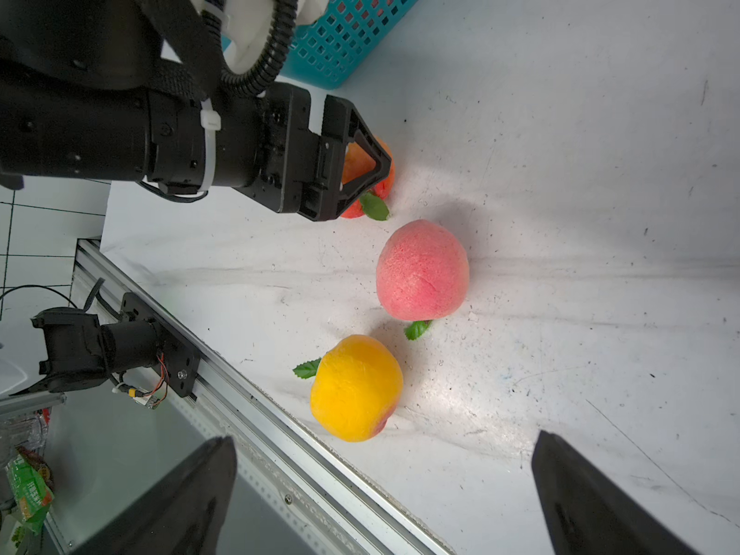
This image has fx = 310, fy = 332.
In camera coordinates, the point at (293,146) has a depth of 17.7 cm.
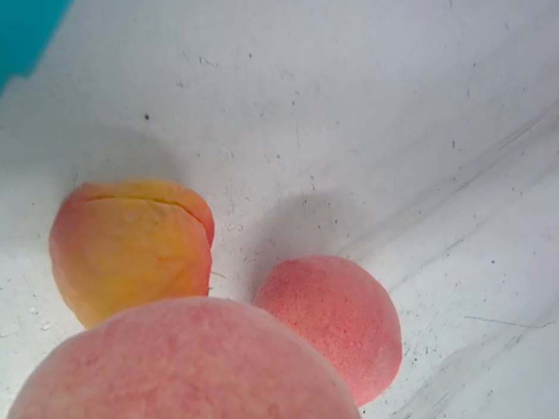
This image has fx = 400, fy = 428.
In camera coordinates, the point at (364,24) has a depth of 25.1 cm.
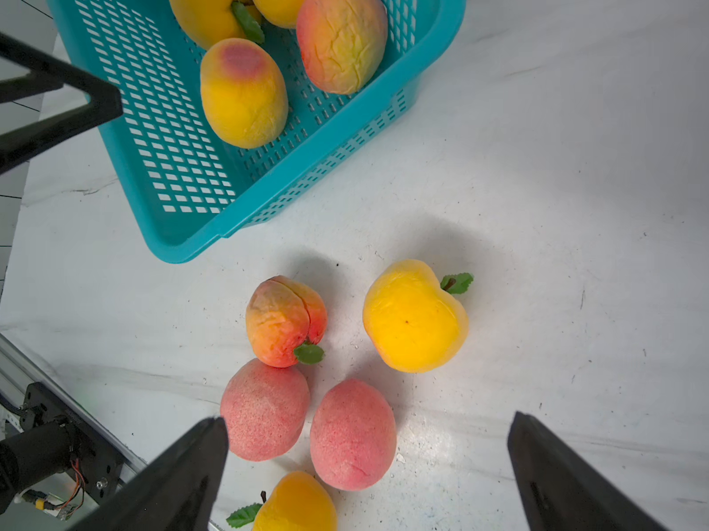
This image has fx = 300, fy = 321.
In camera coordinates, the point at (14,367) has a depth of 47.8 cm.
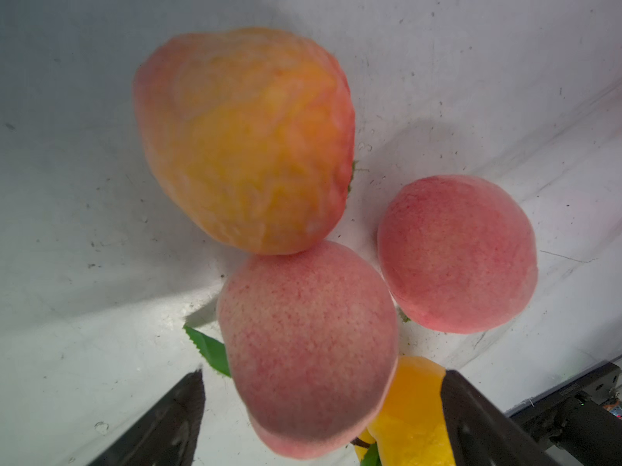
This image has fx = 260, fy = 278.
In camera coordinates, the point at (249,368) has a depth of 8.5 cm.
